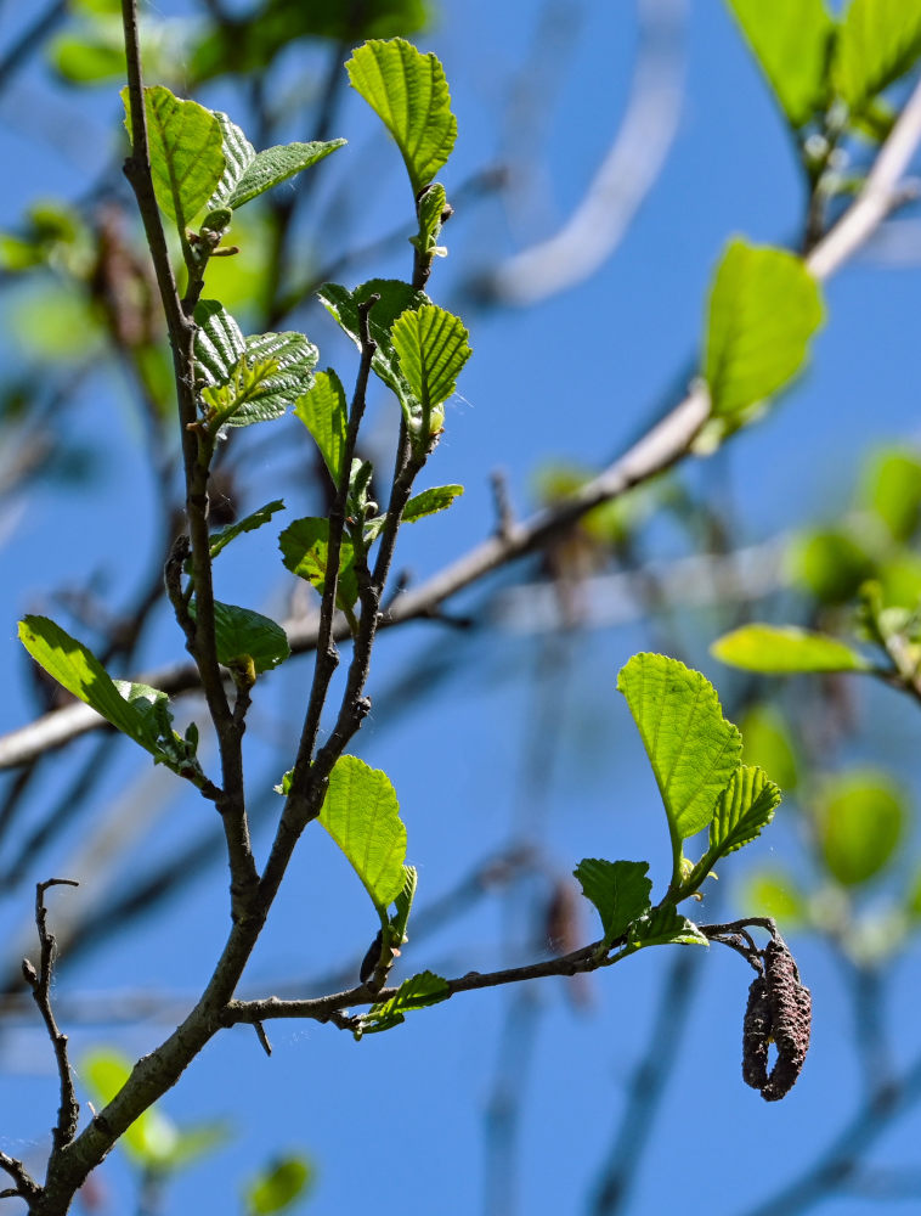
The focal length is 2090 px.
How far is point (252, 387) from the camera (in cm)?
29.1
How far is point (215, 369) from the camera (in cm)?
29.6
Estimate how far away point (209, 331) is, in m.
0.30
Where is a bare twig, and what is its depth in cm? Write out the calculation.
Pixel: (49, 1014)
Edge pixels: (39, 883), (66, 1143)
Span in the image = sqrt((66 - 39)**2 + (1143 - 883)**2) = 261 px
Real span ~ 3.9 cm
Distance from the camera = focal length * real span / span in the image = 2090 * 3.9 / 261 = 31.2 cm
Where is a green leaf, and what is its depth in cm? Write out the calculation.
Pixel: (681, 737)
Edge pixels: (656, 654), (707, 822)
Span in the image = sqrt((707 - 656)**2 + (822 - 654)**2) = 176 px
Real span ~ 2.7 cm
Distance from the camera = focal length * real span / span in the image = 2090 * 2.7 / 176 = 32.1 cm
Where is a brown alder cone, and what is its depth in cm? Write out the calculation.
Pixel: (777, 1025)
Edge pixels: (770, 1101), (781, 943)
Span in the image = sqrt((781 - 770)**2 + (1101 - 943)**2) = 158 px
Real span ~ 2.3 cm
Distance from the camera = focal length * real span / span in the image = 2090 * 2.3 / 158 = 30.4 cm
